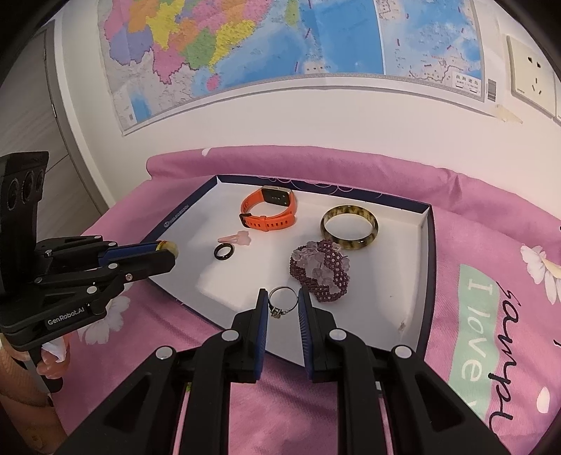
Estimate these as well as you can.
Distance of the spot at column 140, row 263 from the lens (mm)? Around 127 mm.
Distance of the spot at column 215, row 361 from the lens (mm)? Around 63 mm.
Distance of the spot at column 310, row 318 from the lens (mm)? Around 91 mm.
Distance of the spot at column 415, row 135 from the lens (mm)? Around 212 mm.
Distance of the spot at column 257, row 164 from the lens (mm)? Around 343 mm.
